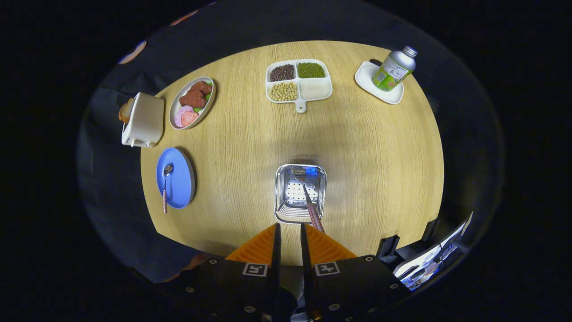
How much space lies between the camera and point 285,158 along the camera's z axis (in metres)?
0.32

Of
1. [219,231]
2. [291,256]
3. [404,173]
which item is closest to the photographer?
[404,173]

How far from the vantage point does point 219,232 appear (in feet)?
1.16

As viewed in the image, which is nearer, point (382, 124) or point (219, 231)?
point (382, 124)

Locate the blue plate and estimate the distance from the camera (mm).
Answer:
(178,179), 362 mm

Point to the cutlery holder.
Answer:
(300, 193)

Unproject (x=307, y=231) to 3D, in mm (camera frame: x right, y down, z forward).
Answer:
(16, 67, 119)

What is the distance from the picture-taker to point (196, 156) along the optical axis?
35.3 cm

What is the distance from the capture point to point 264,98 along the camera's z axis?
0.32 meters

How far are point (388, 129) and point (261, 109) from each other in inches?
12.07

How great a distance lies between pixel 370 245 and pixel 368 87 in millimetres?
465

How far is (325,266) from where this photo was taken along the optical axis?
6.3 centimetres

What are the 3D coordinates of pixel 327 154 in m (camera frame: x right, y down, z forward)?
(0.079, -0.029, 0.303)

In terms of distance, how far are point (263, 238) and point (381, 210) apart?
0.31m

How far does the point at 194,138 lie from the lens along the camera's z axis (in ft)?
1.16

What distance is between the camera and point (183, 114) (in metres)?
0.34

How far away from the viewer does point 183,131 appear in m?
0.36

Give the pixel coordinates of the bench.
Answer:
[366,147]

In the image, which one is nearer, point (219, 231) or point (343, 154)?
point (343, 154)

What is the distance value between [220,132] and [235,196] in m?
0.19
